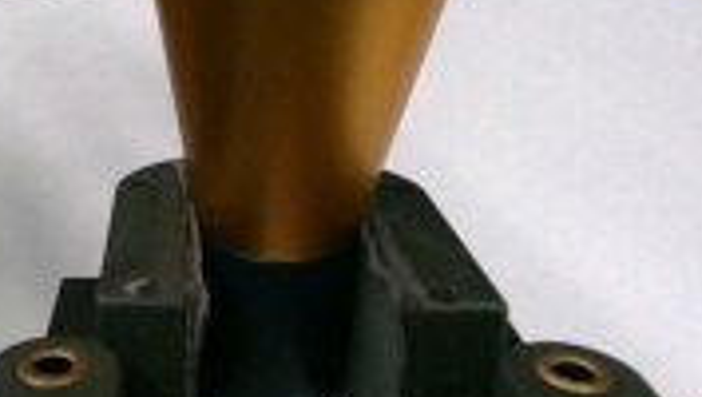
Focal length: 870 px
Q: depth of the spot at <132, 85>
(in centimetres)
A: 37.2 centimetres
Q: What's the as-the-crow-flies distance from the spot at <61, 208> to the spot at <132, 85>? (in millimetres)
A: 88 millimetres
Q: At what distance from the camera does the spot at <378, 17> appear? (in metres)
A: 0.066 metres
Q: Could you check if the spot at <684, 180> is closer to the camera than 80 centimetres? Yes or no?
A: yes
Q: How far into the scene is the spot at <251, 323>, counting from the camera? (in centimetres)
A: 8.3 centimetres
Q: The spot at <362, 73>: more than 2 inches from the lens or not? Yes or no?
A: yes
